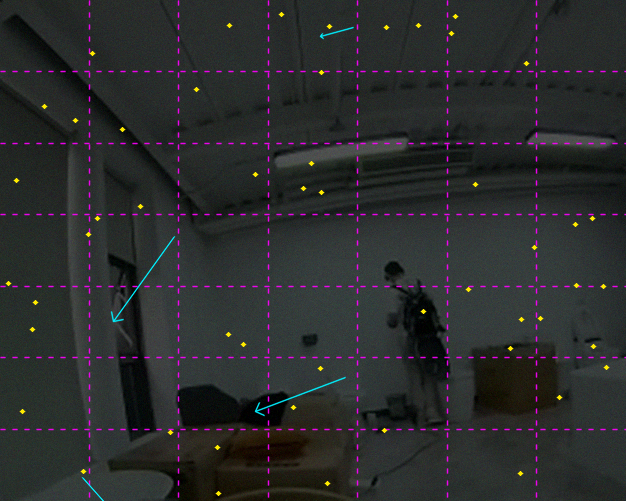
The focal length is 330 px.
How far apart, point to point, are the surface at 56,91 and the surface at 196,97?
~1.03 metres

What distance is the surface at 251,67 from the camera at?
~2.27 metres

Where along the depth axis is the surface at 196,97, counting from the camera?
~2.39 metres

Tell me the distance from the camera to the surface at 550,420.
~2.37 metres

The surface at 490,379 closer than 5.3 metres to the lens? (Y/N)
Y

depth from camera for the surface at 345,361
~3.53 metres

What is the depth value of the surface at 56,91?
~1.54 metres

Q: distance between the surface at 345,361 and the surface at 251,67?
~2.89 metres

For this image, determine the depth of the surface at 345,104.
~2.70 metres

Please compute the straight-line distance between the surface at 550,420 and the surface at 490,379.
~0.81 metres

